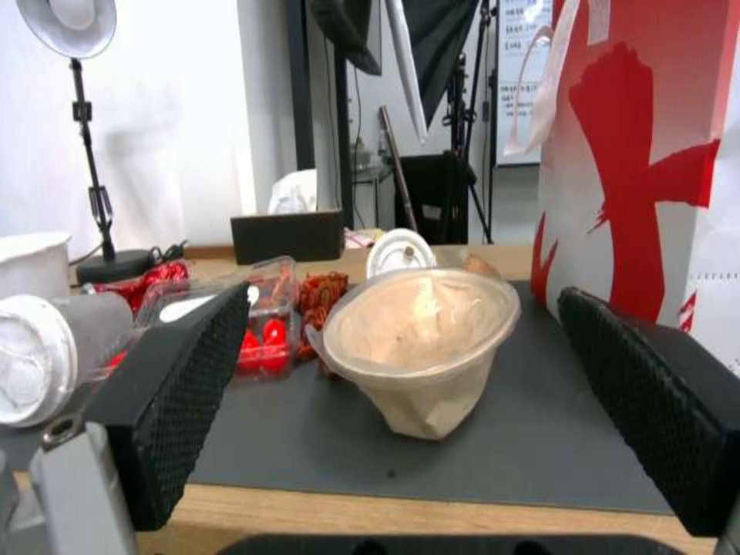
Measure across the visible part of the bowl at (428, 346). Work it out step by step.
Physical size ≈ 13.5 cm
Opposite edges: (339, 303), (488, 375)
Apparent size = √((488 − 339)² + (375 − 303)²) = 165 px
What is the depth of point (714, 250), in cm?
22.9
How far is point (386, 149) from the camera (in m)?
2.710
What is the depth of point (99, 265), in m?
0.758
